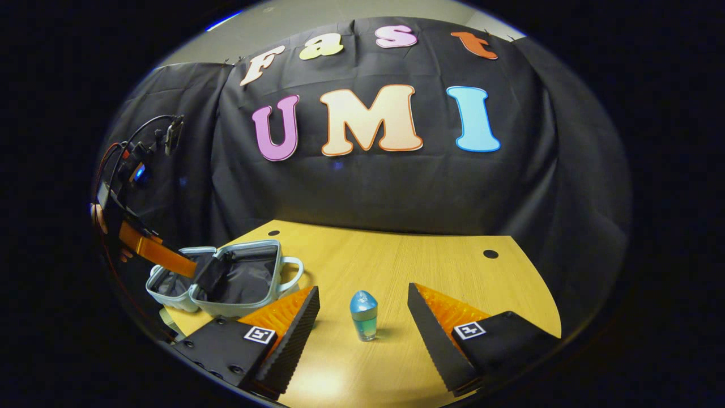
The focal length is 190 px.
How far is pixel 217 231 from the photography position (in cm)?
89.7

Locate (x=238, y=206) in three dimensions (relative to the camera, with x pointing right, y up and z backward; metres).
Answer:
(-0.743, 0.021, -0.899)

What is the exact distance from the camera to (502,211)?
21.61 inches

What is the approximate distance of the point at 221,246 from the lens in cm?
92.2

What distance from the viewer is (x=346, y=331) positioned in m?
0.28

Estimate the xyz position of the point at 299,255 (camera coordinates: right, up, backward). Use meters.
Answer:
(-0.212, -0.175, -0.561)

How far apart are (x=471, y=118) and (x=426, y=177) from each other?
323 millimetres

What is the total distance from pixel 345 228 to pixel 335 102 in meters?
0.59

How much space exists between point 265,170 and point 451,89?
0.91 m

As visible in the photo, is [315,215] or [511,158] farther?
[315,215]

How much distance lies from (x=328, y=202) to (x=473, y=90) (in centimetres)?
79.9

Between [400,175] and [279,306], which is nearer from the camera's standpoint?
[279,306]

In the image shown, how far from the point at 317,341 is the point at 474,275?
0.43 metres

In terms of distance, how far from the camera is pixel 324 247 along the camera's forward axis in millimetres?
607

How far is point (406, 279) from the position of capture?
1.417ft

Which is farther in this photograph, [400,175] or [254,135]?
[254,135]

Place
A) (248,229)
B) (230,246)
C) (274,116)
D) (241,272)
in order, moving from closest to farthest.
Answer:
(241,272), (230,246), (274,116), (248,229)

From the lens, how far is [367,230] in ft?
2.36

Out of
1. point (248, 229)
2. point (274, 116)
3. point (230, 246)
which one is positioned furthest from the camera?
point (248, 229)

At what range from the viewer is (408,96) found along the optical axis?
52.9 cm

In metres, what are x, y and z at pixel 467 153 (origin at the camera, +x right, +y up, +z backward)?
(0.363, 0.221, -0.528)

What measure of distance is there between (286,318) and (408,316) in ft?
1.04

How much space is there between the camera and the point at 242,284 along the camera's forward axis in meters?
0.38
